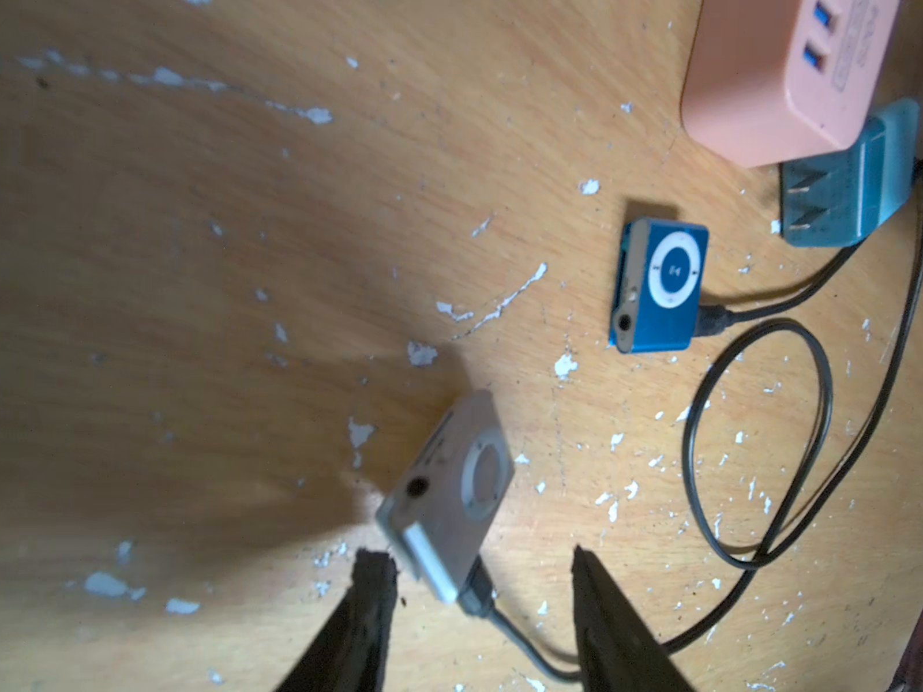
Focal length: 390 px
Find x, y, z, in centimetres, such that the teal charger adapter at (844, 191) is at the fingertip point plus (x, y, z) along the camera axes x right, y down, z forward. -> [13.7, -10.6, 4.8]
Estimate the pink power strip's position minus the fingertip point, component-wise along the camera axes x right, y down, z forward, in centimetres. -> [8.2, -12.3, 0.7]
